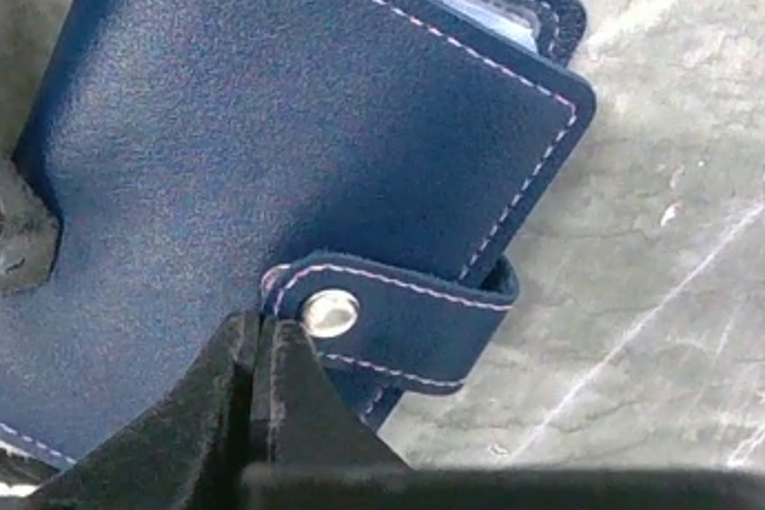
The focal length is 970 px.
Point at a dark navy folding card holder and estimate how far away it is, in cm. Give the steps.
Pixel: (315, 107)
Edges: (31, 116), (517, 293)
Span in pixels = √((517 − 31)² + (293 − 116)²) = 517 px
Real span ≈ 8.2 cm
Depth = focal length × real span ÷ span in pixels = 970 × 8.2 ÷ 517 = 15.4 cm
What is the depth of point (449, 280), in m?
0.151
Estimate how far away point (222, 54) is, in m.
0.141
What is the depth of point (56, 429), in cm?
17.0
